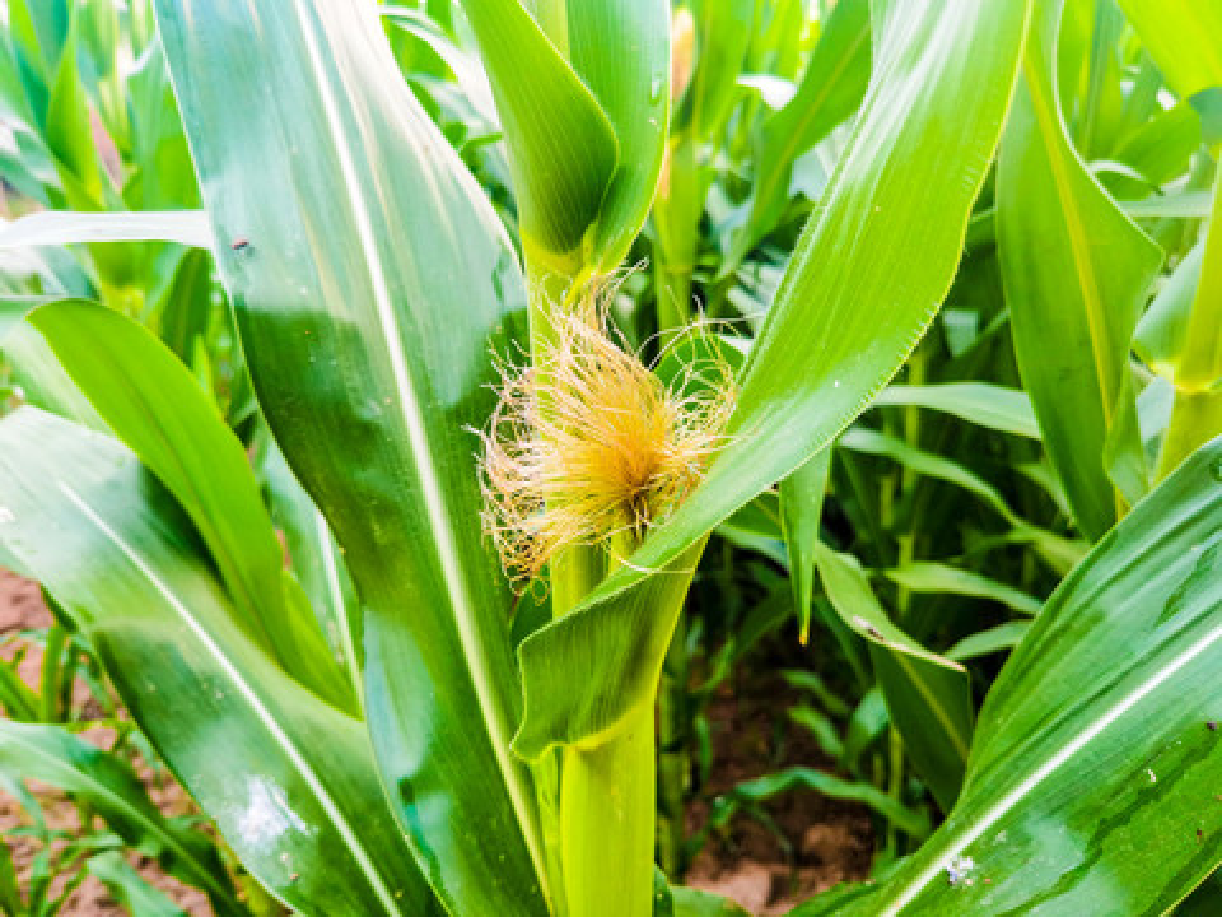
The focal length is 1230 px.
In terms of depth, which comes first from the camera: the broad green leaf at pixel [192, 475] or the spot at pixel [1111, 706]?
spot at pixel [1111, 706]
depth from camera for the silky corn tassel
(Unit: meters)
0.38
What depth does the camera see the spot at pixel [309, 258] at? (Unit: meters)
0.41
